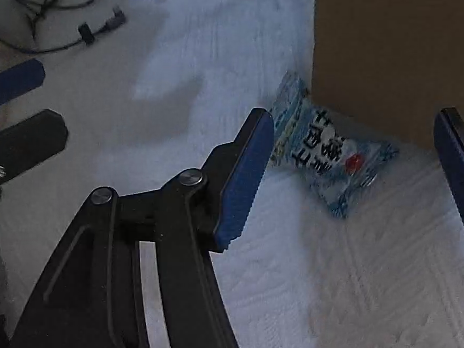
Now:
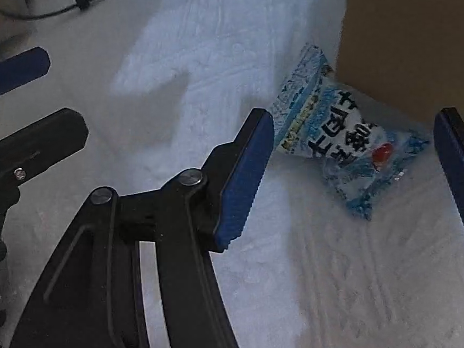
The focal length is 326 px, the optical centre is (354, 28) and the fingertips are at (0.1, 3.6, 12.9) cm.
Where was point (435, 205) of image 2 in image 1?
[405, 205]
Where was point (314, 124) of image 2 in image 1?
[296, 139]
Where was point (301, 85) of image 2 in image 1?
[285, 107]
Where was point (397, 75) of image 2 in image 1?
[362, 94]
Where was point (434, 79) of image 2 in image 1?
[393, 97]
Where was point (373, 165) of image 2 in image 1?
[347, 172]
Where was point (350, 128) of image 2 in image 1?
[325, 141]
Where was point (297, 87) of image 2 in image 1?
[281, 108]
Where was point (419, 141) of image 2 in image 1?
[390, 150]
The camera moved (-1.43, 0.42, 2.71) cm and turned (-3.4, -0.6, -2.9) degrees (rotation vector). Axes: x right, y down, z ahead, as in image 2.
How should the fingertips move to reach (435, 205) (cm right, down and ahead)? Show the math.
Same point in image 1: (405, 205)
Lens distortion: too large to triangulate
Depth ≈ 14.2 cm
Right of the camera ≈ 4.1 cm
Down from the camera ≈ 8.8 cm
From the fingertips = (right, down, depth) − fingertips = (4.1, 8.8, 14.2) − (0.1, 3.6, 12.9) = (4.0, 5.2, 1.3) cm
Between the fingers? no
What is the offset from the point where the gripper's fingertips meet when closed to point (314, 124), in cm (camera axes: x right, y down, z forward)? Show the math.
Same point in image 1: (296, 139)
Lens distortion: too large to triangulate
Depth ≈ 15.2 cm
Right of the camera = (x − centre x) × depth ÷ focal length = (314 − 354) × 15.2 ÷ 326 = -1.9 cm
Down from the camera = (y − centre y) × depth ÷ focal length = (124 − 28) × 15.2 ÷ 326 = 4.5 cm
From the fingertips = (right, down, depth) − fingertips = (-1.9, 4.5, 15.2) − (0.1, 3.6, 12.9) = (-2.0, 0.9, 2.3) cm
Between the fingers? no
